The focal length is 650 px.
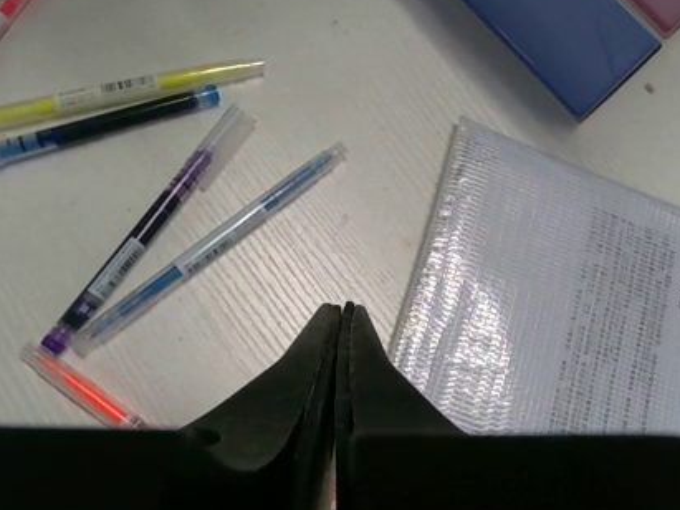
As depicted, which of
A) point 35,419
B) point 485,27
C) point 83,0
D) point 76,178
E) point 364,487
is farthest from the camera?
point 485,27

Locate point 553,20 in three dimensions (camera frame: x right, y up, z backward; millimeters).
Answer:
(108, 119, -322)

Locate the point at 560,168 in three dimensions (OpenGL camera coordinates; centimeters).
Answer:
(11.8, 4.7, -34.2)

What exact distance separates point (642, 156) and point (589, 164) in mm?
34

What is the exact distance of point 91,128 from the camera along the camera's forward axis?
306mm

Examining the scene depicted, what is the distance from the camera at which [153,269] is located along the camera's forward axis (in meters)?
0.296

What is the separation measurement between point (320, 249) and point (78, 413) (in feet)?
0.414

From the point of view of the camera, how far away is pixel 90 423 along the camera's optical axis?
10.77 inches

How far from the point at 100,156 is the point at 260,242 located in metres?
0.085

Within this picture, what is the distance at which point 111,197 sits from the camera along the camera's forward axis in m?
0.303

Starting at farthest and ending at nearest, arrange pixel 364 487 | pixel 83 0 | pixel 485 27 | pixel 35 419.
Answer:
pixel 485 27 → pixel 83 0 → pixel 35 419 → pixel 364 487

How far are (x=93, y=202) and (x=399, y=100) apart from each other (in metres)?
0.161

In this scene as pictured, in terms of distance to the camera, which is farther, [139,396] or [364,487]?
[139,396]

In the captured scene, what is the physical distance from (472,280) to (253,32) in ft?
0.563

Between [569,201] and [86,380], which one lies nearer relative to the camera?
[86,380]

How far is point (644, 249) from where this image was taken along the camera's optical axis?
33.5 centimetres

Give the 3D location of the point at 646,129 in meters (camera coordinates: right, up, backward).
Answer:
(0.175, 0.071, -0.361)

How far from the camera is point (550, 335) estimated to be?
31.2 centimetres

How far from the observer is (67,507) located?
0.032 metres

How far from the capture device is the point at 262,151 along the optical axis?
32.1cm

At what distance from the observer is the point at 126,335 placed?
0.286 meters

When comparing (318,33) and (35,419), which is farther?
(318,33)

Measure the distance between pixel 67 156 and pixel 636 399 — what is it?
29.5 centimetres
